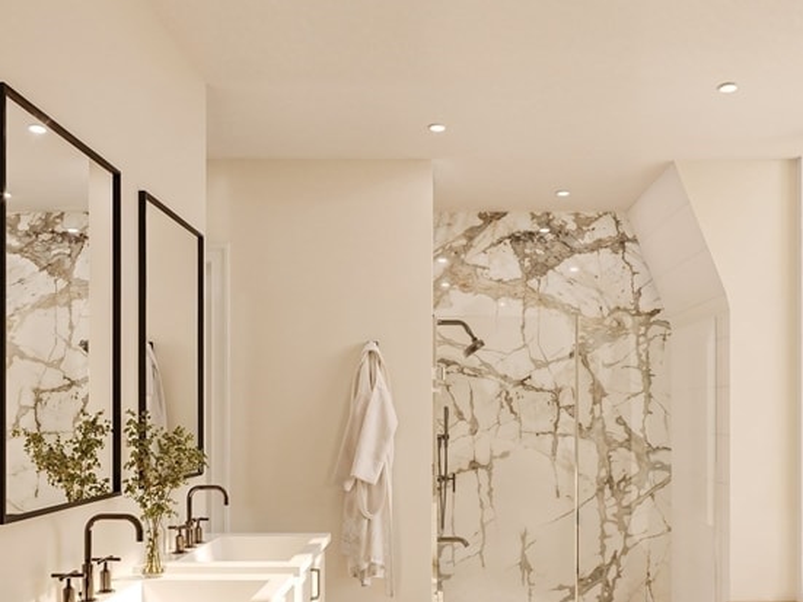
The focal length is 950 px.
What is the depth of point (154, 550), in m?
2.664
